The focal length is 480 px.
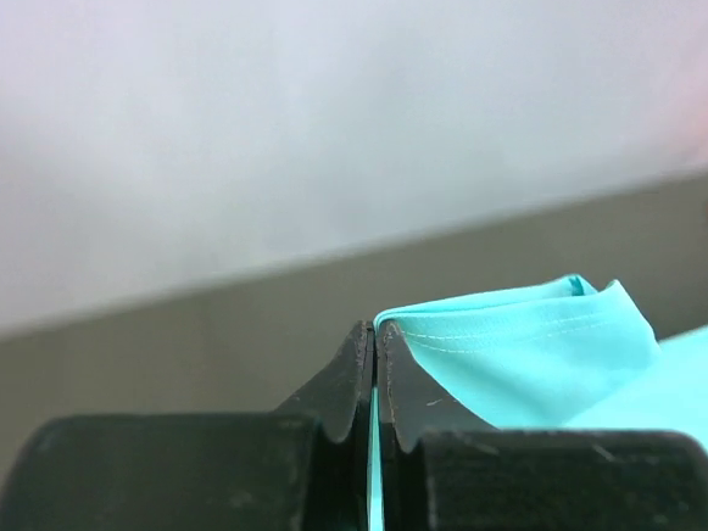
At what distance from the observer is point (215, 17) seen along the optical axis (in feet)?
0.908

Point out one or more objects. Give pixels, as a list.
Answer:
- teal cloth [527,358]

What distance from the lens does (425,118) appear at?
387mm

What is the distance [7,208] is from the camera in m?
0.351

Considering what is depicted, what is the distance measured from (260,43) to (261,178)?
11.9cm

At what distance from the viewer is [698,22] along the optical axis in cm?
37.7

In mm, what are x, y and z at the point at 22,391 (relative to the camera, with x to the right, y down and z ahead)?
(-308, 117, 449)

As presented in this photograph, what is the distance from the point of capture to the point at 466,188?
0.483 metres

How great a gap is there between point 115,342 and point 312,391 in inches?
17.74

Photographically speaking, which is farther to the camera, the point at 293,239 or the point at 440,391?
the point at 293,239

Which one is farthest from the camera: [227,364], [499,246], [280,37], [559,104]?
[499,246]

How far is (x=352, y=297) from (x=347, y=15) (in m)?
0.281

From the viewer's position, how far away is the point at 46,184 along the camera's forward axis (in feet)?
1.121

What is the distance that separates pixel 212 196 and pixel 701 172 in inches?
23.68

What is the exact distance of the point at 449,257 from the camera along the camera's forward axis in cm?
53.1

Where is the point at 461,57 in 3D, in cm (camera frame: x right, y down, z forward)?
(7.9, -15.2, 34.6)

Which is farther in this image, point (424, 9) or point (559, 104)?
point (559, 104)

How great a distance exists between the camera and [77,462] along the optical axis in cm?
3.3
